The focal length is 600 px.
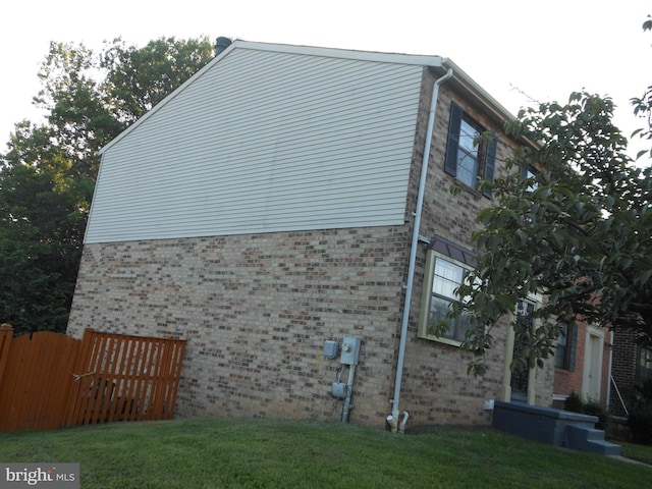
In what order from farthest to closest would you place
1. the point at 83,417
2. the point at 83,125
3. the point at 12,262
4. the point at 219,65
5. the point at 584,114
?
the point at 83,125
the point at 12,262
the point at 219,65
the point at 83,417
the point at 584,114

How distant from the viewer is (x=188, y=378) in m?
11.6

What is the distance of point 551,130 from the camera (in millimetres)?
7336

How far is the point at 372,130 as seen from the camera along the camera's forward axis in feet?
33.4

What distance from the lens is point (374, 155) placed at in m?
9.99

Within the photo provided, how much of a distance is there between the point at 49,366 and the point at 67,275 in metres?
13.5

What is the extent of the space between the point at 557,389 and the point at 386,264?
302 inches

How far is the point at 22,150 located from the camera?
82.0 ft

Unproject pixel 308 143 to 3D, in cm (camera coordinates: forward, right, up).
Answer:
(1114, -33, 188)

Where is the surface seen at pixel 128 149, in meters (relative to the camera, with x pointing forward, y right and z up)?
(15.29, -5.01, 2.42)

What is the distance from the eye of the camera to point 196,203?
12.9 meters

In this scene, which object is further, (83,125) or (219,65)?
(83,125)

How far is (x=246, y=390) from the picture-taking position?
10.6 meters

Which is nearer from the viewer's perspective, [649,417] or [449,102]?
[449,102]

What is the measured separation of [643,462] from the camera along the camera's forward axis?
9.45m

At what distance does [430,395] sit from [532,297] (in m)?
4.13

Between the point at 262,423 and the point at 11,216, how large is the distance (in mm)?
19070

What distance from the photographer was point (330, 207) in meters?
10.3

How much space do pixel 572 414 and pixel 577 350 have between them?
6196mm

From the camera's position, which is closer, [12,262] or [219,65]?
[219,65]

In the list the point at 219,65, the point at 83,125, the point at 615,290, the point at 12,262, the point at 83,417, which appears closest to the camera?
the point at 615,290

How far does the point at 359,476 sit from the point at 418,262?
412 cm

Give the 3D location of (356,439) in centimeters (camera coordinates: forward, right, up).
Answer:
(735, 37, -238)
